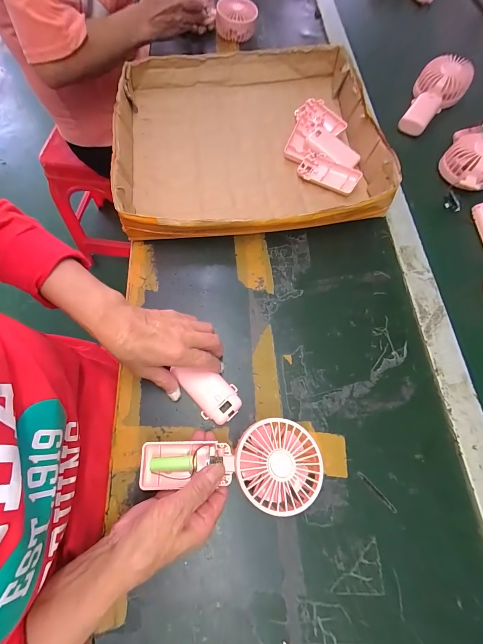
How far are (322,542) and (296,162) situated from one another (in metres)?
0.531

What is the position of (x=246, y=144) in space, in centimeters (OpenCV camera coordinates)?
(0.4, -31.2, 50.3)

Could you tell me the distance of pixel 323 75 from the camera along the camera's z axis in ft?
1.779

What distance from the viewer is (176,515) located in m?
0.238

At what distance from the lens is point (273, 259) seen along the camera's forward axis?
431 mm

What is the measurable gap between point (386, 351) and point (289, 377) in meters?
0.134

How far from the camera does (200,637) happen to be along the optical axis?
261 millimetres

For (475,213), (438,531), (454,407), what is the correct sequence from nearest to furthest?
(438,531), (454,407), (475,213)

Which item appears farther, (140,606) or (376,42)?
(376,42)

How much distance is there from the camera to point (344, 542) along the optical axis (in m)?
0.307

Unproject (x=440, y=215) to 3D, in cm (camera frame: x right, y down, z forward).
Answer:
(31.8, -17.3, 50.0)

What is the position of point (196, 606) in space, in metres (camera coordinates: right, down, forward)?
(-0.046, 0.278, 0.269)

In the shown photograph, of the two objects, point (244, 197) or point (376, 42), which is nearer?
point (244, 197)

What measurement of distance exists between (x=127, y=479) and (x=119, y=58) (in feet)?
2.356

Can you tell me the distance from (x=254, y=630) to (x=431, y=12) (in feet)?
4.008

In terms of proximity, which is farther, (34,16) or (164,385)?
(34,16)

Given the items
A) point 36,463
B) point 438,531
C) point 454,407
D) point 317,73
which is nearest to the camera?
point 36,463

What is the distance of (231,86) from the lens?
1.774ft

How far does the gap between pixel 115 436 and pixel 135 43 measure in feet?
2.382

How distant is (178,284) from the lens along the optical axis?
399 mm

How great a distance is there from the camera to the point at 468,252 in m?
0.472

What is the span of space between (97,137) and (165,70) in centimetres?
28.2

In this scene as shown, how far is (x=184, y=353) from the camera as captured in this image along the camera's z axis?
29.3 centimetres
